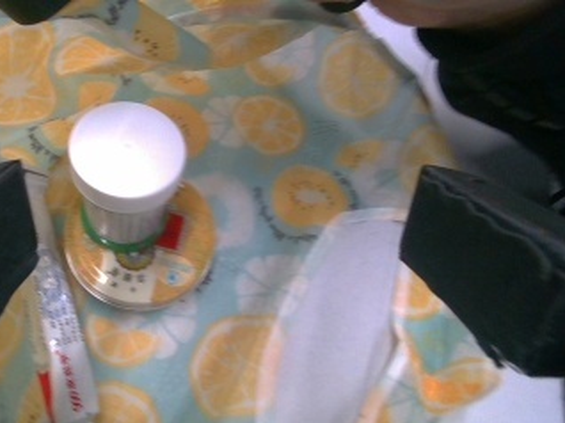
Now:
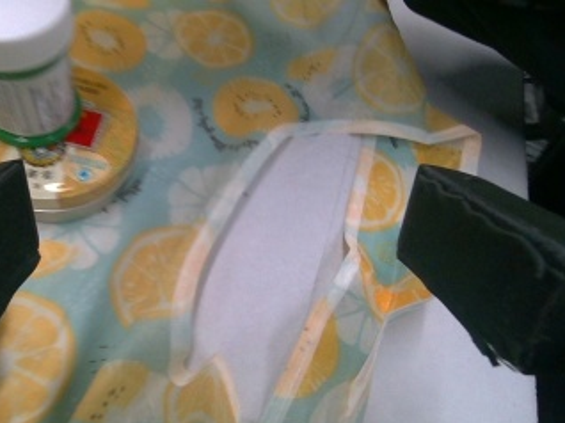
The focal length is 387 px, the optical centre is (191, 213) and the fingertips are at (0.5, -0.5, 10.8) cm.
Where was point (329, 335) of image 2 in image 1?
[383, 422]
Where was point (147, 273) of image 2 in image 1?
[221, 361]
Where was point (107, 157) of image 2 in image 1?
[191, 260]
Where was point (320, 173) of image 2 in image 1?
[368, 260]
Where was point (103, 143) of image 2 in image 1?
[187, 246]
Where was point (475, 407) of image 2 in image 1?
out of view
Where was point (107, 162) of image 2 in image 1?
[191, 265]
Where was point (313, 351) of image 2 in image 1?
out of view
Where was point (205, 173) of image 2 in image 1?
[267, 262]
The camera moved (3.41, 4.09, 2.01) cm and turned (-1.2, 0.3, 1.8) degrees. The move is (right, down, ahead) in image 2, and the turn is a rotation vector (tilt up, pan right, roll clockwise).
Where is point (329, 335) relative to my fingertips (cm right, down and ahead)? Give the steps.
Match in image 1: (383, 422)
Lens distortion: small
Without the rotation = (383, 422) rotated by (1.2, -0.3, -1.8) degrees = (385, 405)
Disparity in y = 405 - 335 = 70 px
Pixels from centre = 405 - 213 = 192 px
Depth = (focal length * move down - pixels from centre * move ahead) / disparity = (387 * 4.09 - 192 * 2.01) / 70 = (1582.83 - 385.92) / 70 = 1196.91 / 70 = 17.1 cm
Right of the camera = (x - centre x) * depth / focal length = (329 - 191) * 17.1 / 387 = 6.1 cm
Down from the camera = (y - centre y) * depth / focal length = (335 - 213) * 17.1 / 387 = 5.4 cm
Offset = (right, down, depth) - fingertips = (6.1, 5.4, 17.1) - (0.5, -0.5, 10.8) = (5.6, 5.9, 6.3) cm
Between the fingers? no
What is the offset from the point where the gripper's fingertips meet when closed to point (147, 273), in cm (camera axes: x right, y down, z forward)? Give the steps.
Match in image 1: (221, 361)
Lens distortion: small
Without the rotation = (221, 361) rotated by (1.2, -0.3, -1.8) degrees = (223, 351)
Disparity in y = 351 - 273 = 78 px
Pixels from centre = 351 - 213 = 138 px
Depth = (focal length * move down - pixels from centre * move ahead) / disparity = (387 * 4.09 - 138 * 2.01) / 78 = (1582.83 - 277.38) / 78 = 1305.45 / 78 = 16.7 cm
Right of the camera = (x - centre x) * depth / focal length = (147 - 191) * 16.7 / 387 = -1.9 cm
Down from the camera = (y - centre y) * depth / focal length = (273 - 213) * 16.7 / 387 = 2.6 cm
Offset = (right, down, depth) - fingertips = (-1.9, 2.6, 16.7) - (0.5, -0.5, 10.8) = (-2.4, 3.1, 5.9) cm
Between the fingers? no
